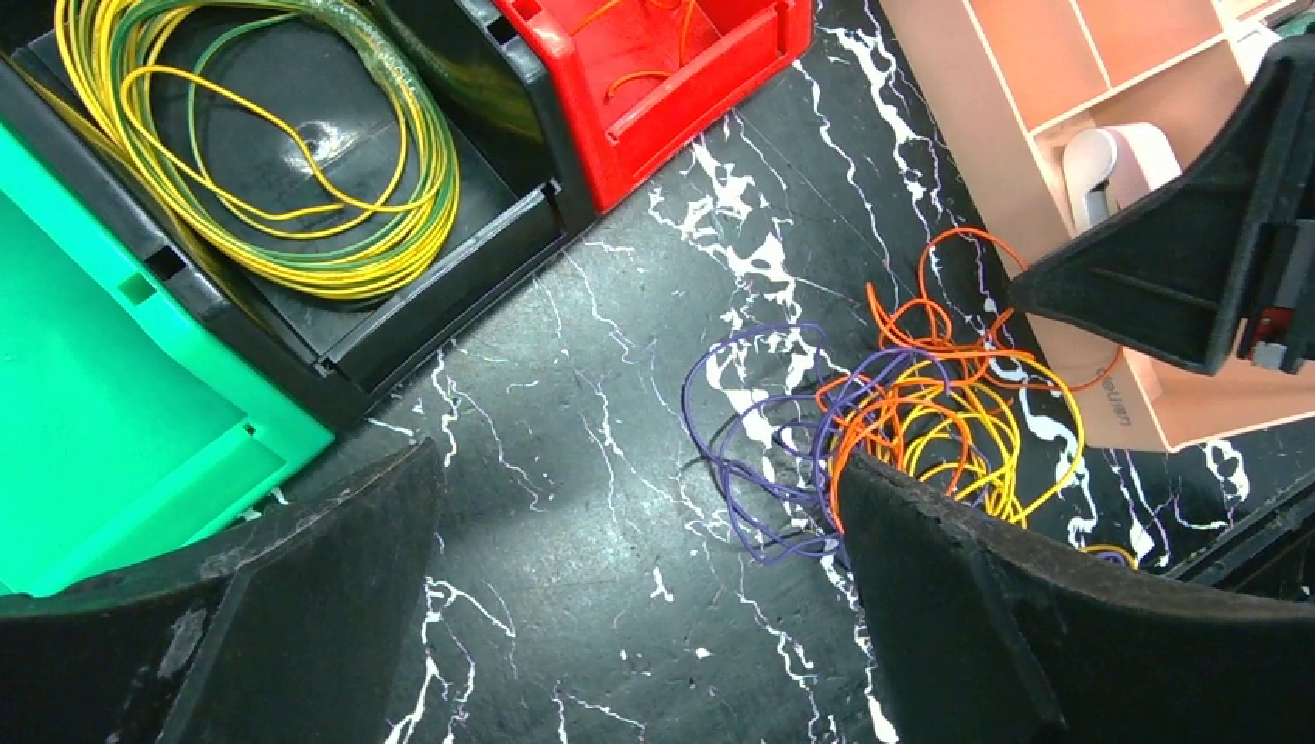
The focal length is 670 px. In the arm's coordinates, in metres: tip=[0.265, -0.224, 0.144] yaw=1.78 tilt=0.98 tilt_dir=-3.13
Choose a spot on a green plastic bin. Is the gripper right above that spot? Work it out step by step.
Green plastic bin: at (152, 434)
Going straight down, the gripper lands at: (548, 444)
Error right in the picture ≈ -0.138 m
Error up in the picture ≈ 0.003 m
Picture right, in the arm's axes = (cos(yaw), sin(yaw)) = (cos(1.78), sin(1.78)) = (-0.208, 0.978)
Picture up, in the arm's axes = (-sin(yaw), cos(yaw)) = (-0.978, -0.208)
Move = error right · picture right + error up · picture up = -0.138 · (-0.208, 0.978) + 0.003 · (-0.978, -0.208) = (0.026, -0.136) m
New position = tip + move = (0.265, -0.224) + (0.026, -0.136) = (0.291, -0.360) m
Length of the move = √(0.026² + (-0.136)²) = 0.138 m
Lined up (within 0.02 m)? 0.138 ≥ 0.02, so no
